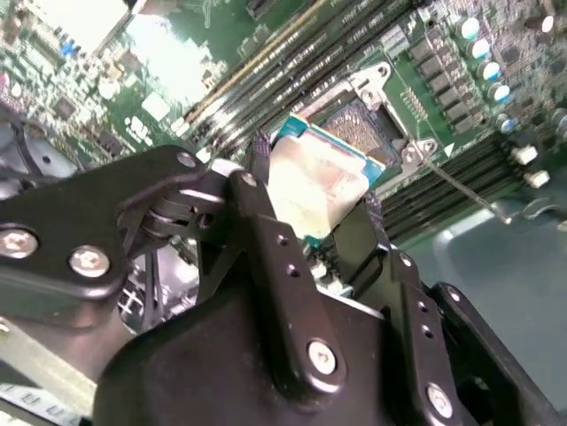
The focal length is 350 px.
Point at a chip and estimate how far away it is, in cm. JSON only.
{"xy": [323, 177], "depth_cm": 14.0}
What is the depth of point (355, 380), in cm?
6.9
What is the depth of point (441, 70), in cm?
18.8
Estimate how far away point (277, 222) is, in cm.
9.1
